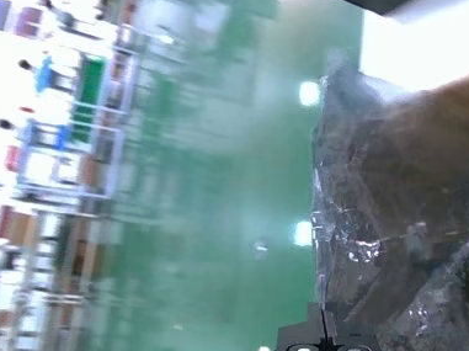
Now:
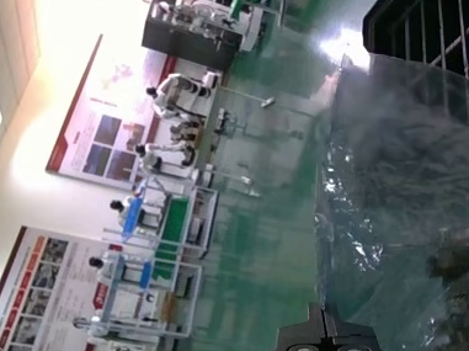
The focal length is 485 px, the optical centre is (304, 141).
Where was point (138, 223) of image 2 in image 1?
[50, 84]
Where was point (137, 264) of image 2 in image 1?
[51, 127]
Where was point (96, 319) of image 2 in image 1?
[10, 182]
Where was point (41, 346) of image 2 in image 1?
out of view
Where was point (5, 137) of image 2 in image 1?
out of view
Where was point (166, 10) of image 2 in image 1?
out of view
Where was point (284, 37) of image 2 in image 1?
out of view
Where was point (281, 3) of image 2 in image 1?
out of view
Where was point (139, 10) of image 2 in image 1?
out of view
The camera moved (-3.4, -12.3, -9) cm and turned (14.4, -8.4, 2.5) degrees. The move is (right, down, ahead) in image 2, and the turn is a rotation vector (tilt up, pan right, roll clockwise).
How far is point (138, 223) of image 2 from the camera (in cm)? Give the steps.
Same point in image 1: (50, 84)
Lens distortion: small
Without the rotation = (50, 84) rotated by (-14.4, 8.4, -2.5) degrees = (134, 216)
Disparity in y = 216 - 223 = -7 px, too small to triangulate
Depth: about 657.1 cm
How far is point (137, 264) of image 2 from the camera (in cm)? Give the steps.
Same point in image 1: (51, 127)
Lens distortion: small
Without the rotation = (51, 127) rotated by (-14.4, 8.4, -2.5) degrees = (133, 257)
Disparity in y = 257 - 264 = -7 px, too small to triangulate
Depth: about 656.5 cm
